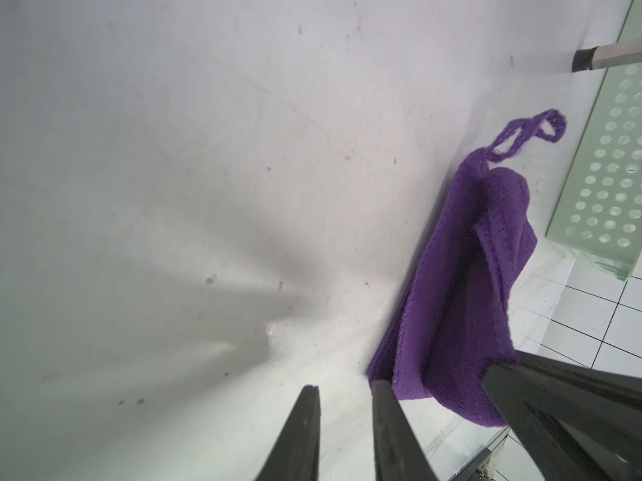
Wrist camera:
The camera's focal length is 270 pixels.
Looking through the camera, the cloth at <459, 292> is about 16.2 centimeters away.
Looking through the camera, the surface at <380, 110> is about 10.1 centimeters away.
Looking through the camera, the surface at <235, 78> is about 6.9 centimeters away.
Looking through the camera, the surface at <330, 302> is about 11.6 centimeters away.
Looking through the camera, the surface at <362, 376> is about 15.2 centimeters away.
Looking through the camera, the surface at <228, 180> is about 7.5 centimeters away.
